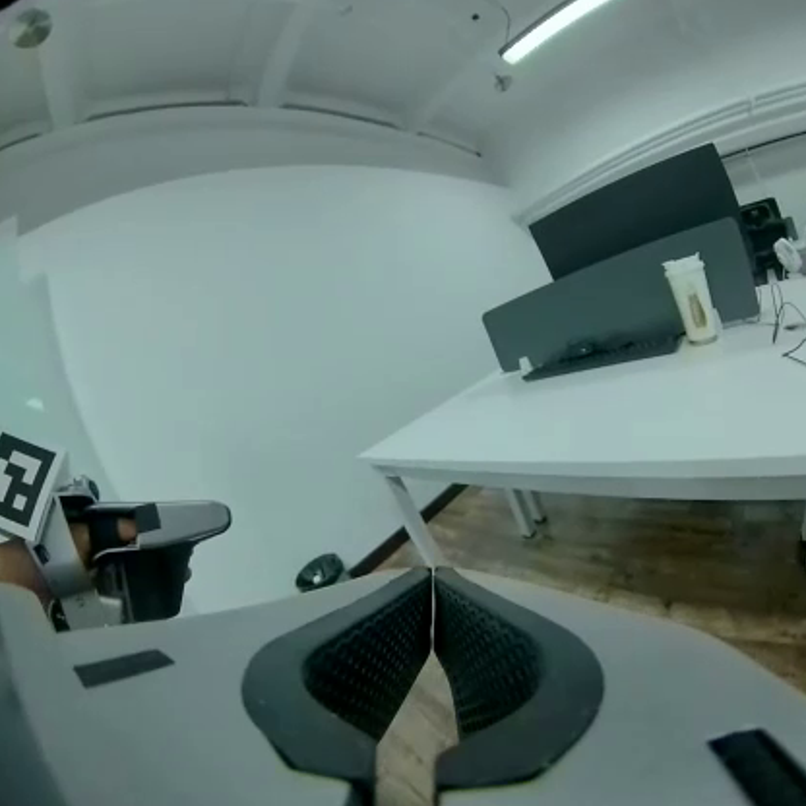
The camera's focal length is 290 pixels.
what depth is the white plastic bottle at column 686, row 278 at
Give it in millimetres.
roughly 477 mm
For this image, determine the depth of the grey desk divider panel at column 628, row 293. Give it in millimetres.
roughly 664 mm
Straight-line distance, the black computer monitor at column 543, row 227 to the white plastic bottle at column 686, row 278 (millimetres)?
roughly 519 mm
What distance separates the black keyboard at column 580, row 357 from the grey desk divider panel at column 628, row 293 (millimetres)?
roughly 221 mm
